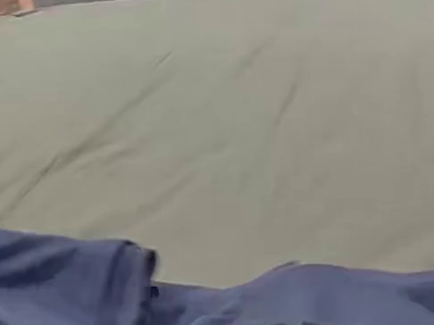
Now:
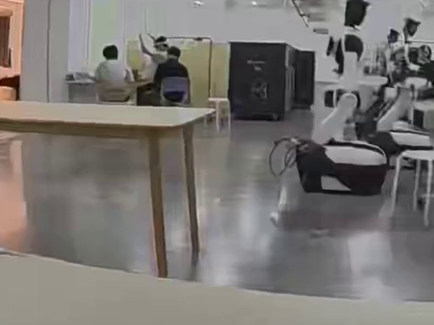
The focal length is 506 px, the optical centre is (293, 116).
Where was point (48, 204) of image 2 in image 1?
hidden
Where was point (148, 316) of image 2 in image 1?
[175, 11]
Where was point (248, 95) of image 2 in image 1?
out of view
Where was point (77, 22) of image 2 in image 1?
out of view
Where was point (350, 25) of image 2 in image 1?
out of view
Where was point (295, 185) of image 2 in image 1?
out of view
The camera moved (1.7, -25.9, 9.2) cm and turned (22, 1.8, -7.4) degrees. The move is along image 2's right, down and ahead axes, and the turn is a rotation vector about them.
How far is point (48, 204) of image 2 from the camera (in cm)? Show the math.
Match in image 1: hidden, so can't triangulate
Estimated depth ≈ 343.3 cm
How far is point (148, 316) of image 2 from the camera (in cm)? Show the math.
Match in image 1: (175, 11)
Lens distortion: too large to triangulate
Estimated depth ≈ 95.5 cm
